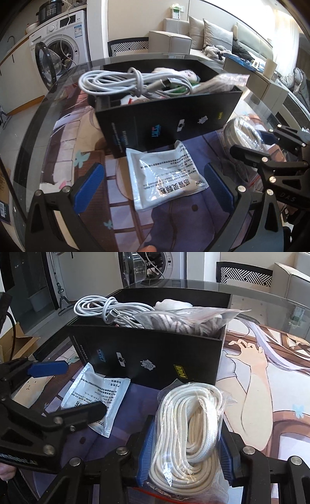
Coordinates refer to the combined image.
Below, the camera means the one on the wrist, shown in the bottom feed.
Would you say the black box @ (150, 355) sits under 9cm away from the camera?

no

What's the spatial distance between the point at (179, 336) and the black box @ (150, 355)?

3.6cm

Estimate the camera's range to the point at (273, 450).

10.6cm

